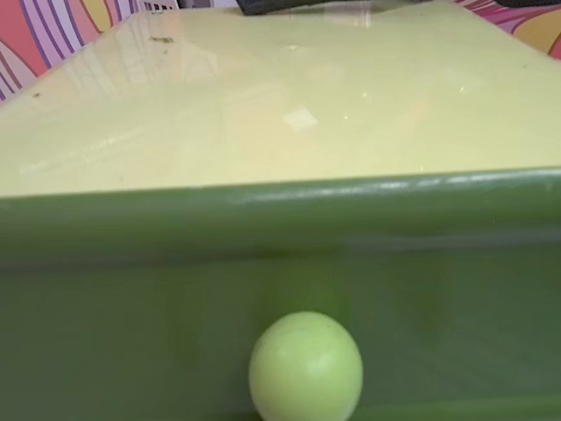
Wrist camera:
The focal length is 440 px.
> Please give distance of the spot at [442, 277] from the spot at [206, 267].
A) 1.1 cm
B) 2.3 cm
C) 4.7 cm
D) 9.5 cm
C) 4.7 cm
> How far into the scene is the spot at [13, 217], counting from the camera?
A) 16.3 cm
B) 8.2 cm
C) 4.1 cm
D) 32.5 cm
B) 8.2 cm
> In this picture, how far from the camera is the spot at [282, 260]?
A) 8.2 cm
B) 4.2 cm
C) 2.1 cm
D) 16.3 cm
A) 8.2 cm
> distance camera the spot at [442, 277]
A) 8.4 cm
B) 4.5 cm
A) 8.4 cm
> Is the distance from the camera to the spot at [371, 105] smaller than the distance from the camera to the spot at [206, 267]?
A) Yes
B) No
B) No
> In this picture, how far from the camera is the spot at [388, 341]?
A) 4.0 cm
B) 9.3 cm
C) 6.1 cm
B) 9.3 cm
